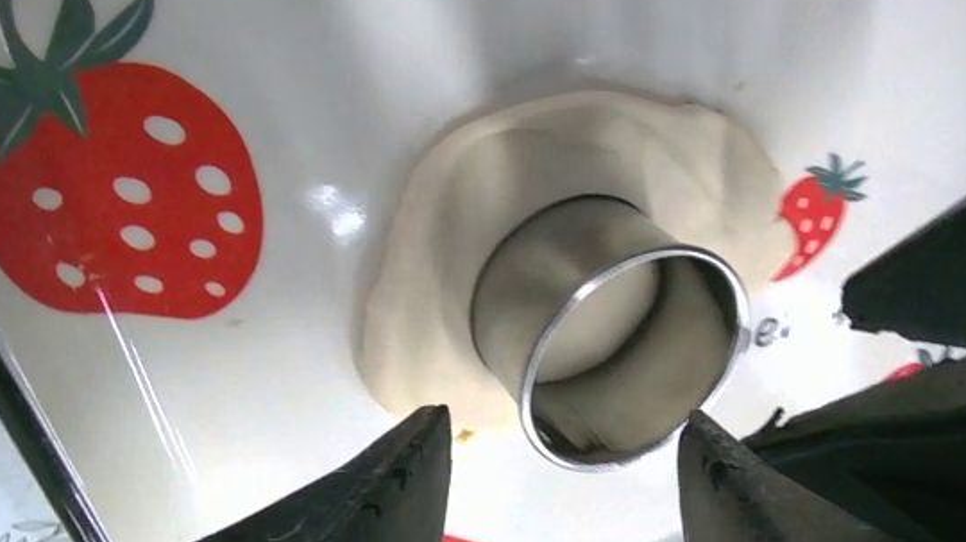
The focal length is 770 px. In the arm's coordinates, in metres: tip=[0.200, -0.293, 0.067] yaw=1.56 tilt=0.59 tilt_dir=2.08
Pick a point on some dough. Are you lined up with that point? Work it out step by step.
Dough: pixel (591, 142)
Where the gripper would land: (505, 358)
Offset right in the picture ≈ 0.035 m
Offset up in the picture ≈ 0.035 m
Picture right, in the arm's axes = (cos(yaw), sin(yaw)) = (cos(1.56), sin(1.56)) = (0.011, 1.000)
Picture up, in the arm's axes = (-sin(yaw), cos(yaw)) = (-1.000, 0.011)
Move = offset right * picture right + offset up * picture up = 0.035 * (0.011, 1.000) + 0.035 * (-1.000, 0.011) = (-0.035, 0.035) m
Target = tip + move = (0.200, -0.293) + (-0.035, 0.035) = (0.165, -0.258) m
Distance to move = sqrt((-0.035)^2 + 0.035^2) = 0.049 m
Lined up (within 0.02 m)? 0.049 >= 0.02, so no
